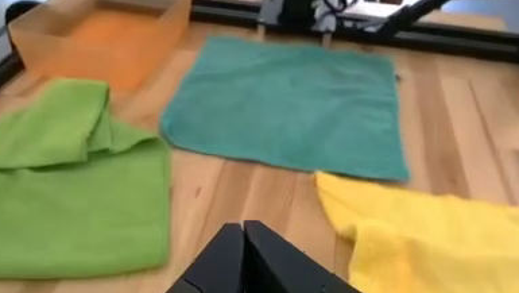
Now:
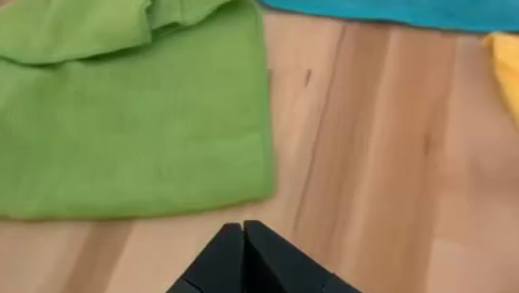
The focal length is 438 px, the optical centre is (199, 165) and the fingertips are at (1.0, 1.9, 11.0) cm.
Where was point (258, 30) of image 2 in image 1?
[166, 159]
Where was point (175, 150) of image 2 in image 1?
[97, 232]
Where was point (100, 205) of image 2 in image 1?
[33, 268]
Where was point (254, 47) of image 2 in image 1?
[162, 170]
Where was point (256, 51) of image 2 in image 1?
[164, 173]
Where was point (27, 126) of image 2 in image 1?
out of view
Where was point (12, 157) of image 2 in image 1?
out of view
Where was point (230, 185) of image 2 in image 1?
[136, 258]
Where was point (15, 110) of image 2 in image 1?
out of view
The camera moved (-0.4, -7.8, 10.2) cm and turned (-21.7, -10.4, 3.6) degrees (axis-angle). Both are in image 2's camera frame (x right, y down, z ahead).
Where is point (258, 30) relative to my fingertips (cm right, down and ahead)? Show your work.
Same point in image 1: (166, 159)
Lens distortion: small
Without the rotation = (166, 159) rotated by (21.7, 10.4, -3.6) degrees = (241, -17)
Shift in y = -17 - 30 = -47 px
Pixels from centre = -17 - 165 = -182 px
Depth = (focal length * move down - pixels from centre * move ahead) / shift = (438 * (-7.8) - (-182) * 10.2) / (-47) = (-3416.4 - (-1856.4)) / (-47) = -1560 / (-47) = 33.2 cm
Right of the camera = (x - centre x) * depth / focal length = (258 - 199) * 33.2 / 438 = 4.5 cm
Down from the camera = (y - centre y) * depth / focal length = (30 - 165) * 33.2 / 438 = -10.2 cm
Offset = (right, down, depth) - fingertips = (4.5, -10.2, 33.2) - (1.0, 1.9, 11.0) = (3.5, -12.1, 22.2) cm
Is that point where the fingertips would close? no
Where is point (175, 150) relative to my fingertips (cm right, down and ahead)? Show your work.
Same point in image 1: (97, 232)
Lens distortion: small
Without the rotation = (97, 232) rotated by (21.7, 10.4, -3.6) degrees = (177, 68)
Shift in y = 68 - 150 = -82 px
Pixels from centre = 68 - 165 = -97 px
Depth = (focal length * move down - pixels from centre * move ahead) / shift = (438 * (-7.8) - (-97) * 10.2) / (-82) = (-3416.4 - (-989.4)) / (-82) = -2427 / (-82) = 29.6 cm
Right of the camera = (x - centre x) * depth / focal length = (175 - 199) * 29.6 / 438 = -1.6 cm
Down from the camera = (y - centre y) * depth / focal length = (150 - 165) * 29.6 / 438 = -1.0 cm
Offset = (right, down, depth) - fingertips = (-1.6, -1.0, 29.6) - (1.0, 1.9, 11.0) = (-2.6, -2.9, 18.6) cm
Is that point where the fingertips would close? no
